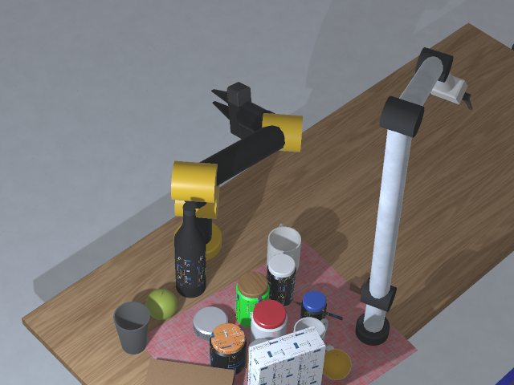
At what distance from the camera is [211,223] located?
9.494 ft

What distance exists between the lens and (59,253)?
3778 mm

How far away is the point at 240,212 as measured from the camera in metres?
3.041

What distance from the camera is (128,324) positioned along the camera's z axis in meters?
2.729

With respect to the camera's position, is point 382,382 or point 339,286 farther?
point 382,382

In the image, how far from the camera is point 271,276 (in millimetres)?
2751

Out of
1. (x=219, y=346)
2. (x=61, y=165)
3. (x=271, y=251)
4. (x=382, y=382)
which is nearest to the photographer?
(x=219, y=346)

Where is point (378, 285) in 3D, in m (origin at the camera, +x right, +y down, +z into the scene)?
(0.278, 0.214, 2.599)

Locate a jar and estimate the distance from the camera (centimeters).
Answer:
(268, 320), 263.0 centimeters

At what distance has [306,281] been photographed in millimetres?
2886

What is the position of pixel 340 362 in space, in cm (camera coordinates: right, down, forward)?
(19.4, 39.6, 264.6)

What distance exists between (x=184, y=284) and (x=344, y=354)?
439mm

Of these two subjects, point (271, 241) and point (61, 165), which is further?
point (61, 165)

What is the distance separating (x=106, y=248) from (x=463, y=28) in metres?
1.370

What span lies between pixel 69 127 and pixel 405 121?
227.7 centimetres

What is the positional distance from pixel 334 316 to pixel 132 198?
133.8 centimetres

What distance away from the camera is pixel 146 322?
2.646 m

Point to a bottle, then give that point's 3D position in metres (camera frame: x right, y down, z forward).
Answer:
[189, 255], at (-0.160, 0.151, 2.718)

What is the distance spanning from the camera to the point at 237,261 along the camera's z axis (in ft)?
9.601
